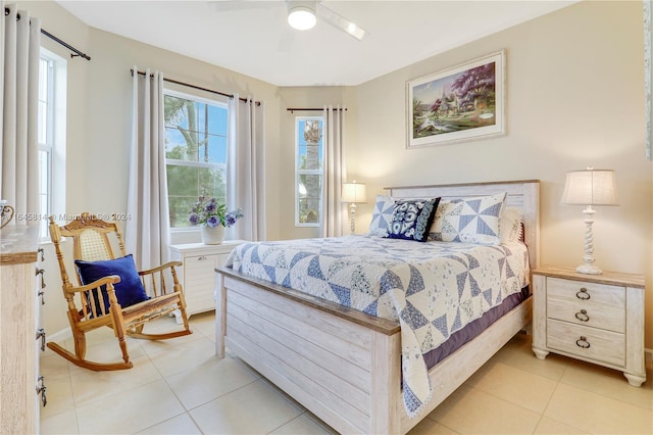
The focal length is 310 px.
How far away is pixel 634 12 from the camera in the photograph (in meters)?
2.18

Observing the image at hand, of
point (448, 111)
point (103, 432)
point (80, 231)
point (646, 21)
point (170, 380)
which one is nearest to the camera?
point (646, 21)

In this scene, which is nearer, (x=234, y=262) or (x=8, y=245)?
(x=8, y=245)

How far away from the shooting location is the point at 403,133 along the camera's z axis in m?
3.59

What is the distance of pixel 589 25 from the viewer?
2367 mm

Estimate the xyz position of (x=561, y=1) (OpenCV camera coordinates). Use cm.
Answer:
(185, -170, 242)

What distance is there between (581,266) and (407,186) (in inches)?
67.7

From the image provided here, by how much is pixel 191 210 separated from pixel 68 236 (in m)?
1.18

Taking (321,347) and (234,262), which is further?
(234,262)

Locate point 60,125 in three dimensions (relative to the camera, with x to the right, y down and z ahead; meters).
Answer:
(-2.22, -0.77, 2.56)

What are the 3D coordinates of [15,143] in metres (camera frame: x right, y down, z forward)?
(-2.07, -0.49, 2.05)

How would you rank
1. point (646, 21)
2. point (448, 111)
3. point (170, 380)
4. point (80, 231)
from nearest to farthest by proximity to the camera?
point (646, 21) → point (170, 380) → point (80, 231) → point (448, 111)

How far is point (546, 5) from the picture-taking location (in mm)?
2475

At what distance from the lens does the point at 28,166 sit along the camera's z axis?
213 centimetres

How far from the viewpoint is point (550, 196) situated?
2.55m

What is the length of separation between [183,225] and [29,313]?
2.69 metres

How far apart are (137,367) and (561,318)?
292 cm

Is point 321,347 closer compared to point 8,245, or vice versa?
point 8,245

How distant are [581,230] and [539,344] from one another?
37.7 inches

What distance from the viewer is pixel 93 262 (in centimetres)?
218

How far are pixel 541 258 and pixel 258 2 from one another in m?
3.03

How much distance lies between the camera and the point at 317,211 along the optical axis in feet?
13.7

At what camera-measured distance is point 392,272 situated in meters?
1.32
